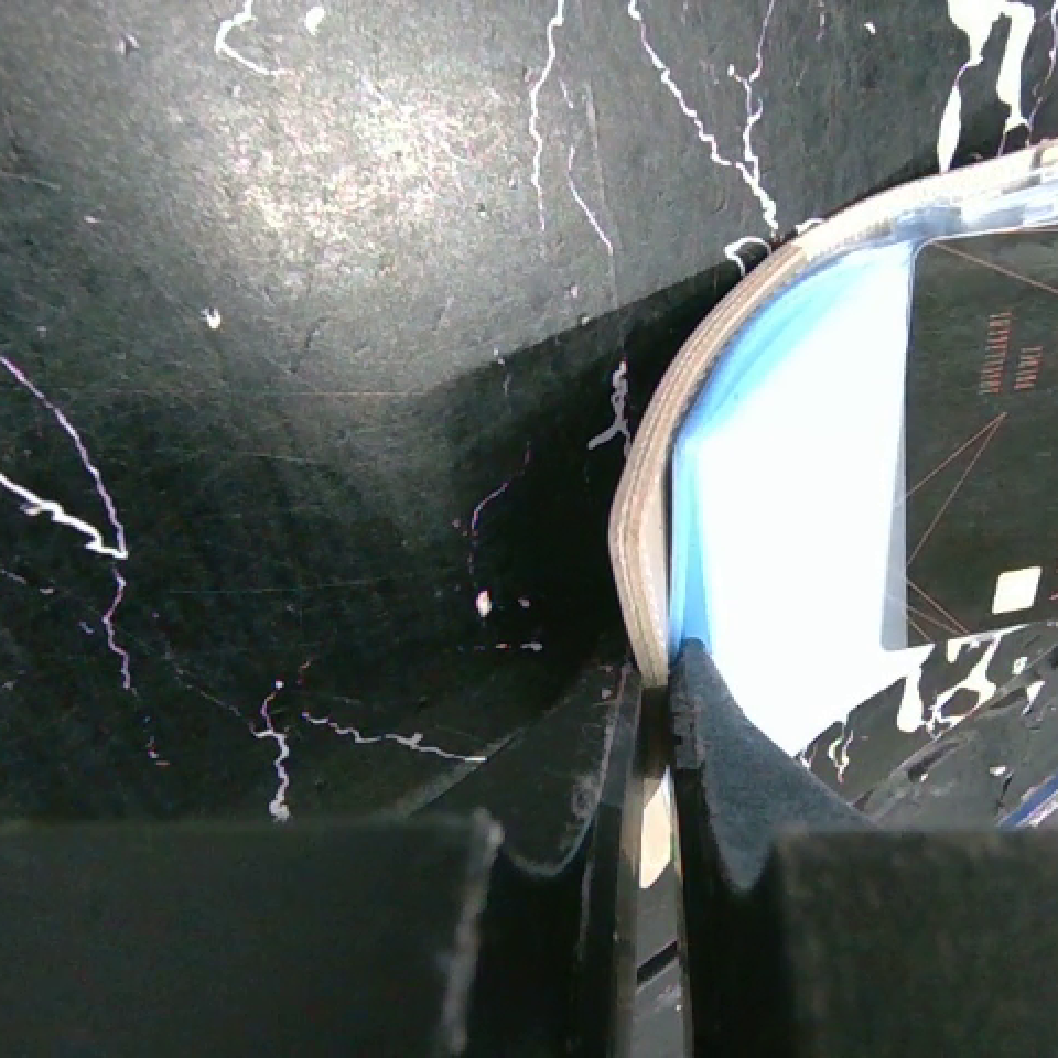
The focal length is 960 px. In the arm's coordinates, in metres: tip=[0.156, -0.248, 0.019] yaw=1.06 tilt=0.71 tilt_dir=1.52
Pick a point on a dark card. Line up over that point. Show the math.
Dark card: pixel (1039, 419)
Where the gripper would land: (631, 633)
Error right in the picture: about 0.066 m
Error up in the picture: about 0.027 m
Picture right, in the arm's axes = (cos(yaw), sin(yaw)) = (cos(1.06), sin(1.06)) = (0.489, 0.872)
Picture up, in the arm's axes = (-sin(yaw), cos(yaw)) = (-0.872, 0.489)
Move = error right * picture right + error up * picture up = 0.066 * (0.489, 0.872) + 0.027 * (-0.872, 0.489) = (0.009, 0.071) m
Goal = tip + move = (0.156, -0.248) + (0.009, 0.071) = (0.165, -0.177) m
Distance to move = sqrt(0.009^2 + 0.071^2) = 0.072 m
Lined up to begin with (within 0.02 m)? 0.072 >= 0.02, so no
